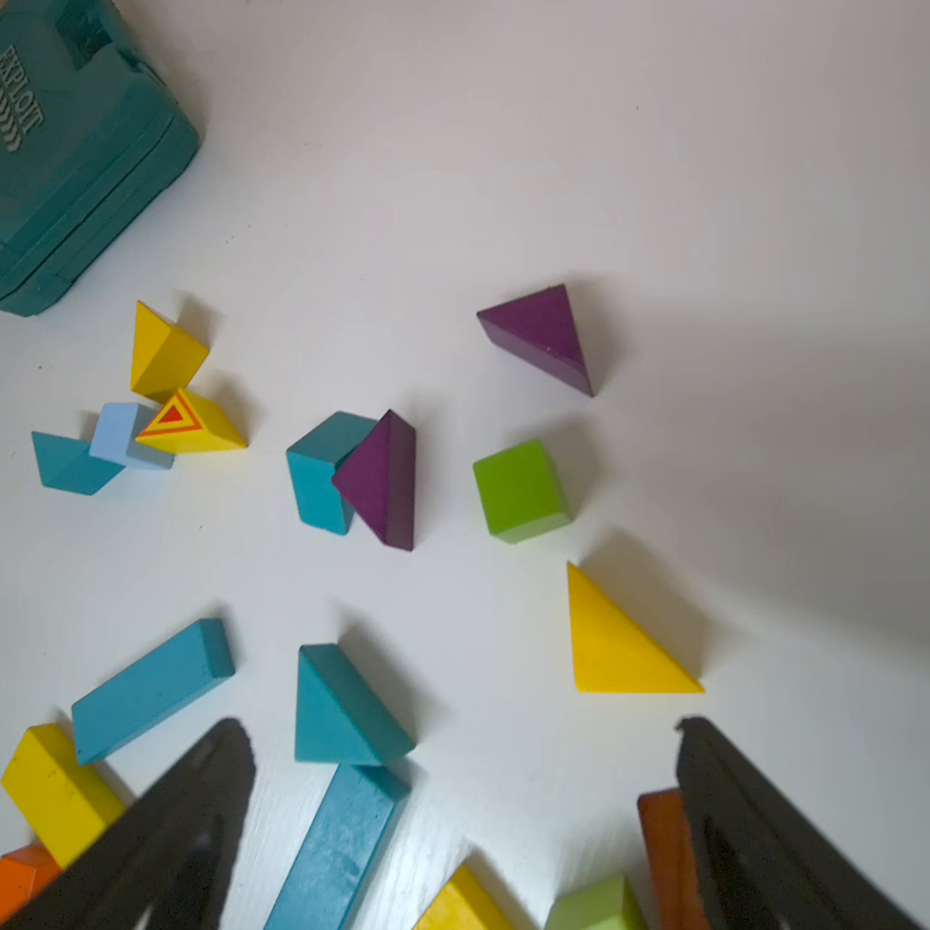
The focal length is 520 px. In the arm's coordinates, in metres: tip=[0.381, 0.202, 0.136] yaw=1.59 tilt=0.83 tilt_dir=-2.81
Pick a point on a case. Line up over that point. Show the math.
Case: pixel (53, 177)
Where the gripper would land: (558, 693)
Gap right in the image: about -0.306 m
Gap up in the image: about 0.282 m
Image right, in the arm's axes = (cos(yaw), sin(yaw)) = (cos(1.59), sin(1.59)) = (-0.019, 1.000)
Image up, in the arm's axes = (-sin(yaw), cos(yaw)) = (-1.000, -0.019)
Move = gap right * image right + gap up * image up = -0.306 * (-0.019, 1.000) + 0.282 * (-1.000, -0.019) = (-0.276, -0.311) m
Target = tip + move = (0.381, 0.202) + (-0.276, -0.311) = (0.105, -0.109) m
Length of the move = sqrt((-0.276)^2 + (-0.311)^2) = 0.416 m
Lined up before the move (within 0.02 m)? 0.416 >= 0.02, so no
